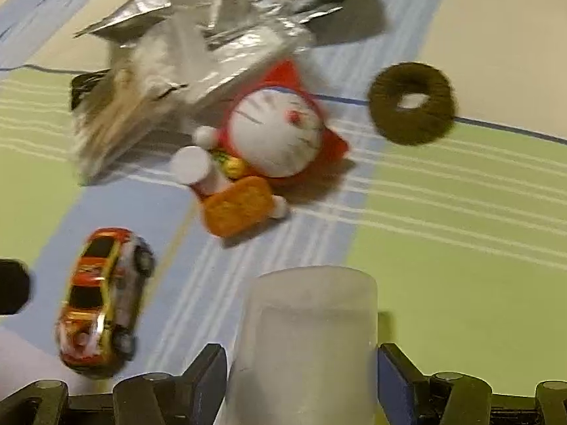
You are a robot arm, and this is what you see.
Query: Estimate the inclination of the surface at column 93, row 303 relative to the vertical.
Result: approx. 82 degrees
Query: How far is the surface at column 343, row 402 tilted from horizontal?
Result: approx. 21 degrees
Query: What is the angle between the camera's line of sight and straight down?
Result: approx. 36 degrees
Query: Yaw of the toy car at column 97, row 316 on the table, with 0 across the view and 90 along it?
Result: approx. 84 degrees
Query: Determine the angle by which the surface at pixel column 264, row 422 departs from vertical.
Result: approx. 80 degrees
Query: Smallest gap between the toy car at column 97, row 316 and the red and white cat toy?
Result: approx. 27 mm
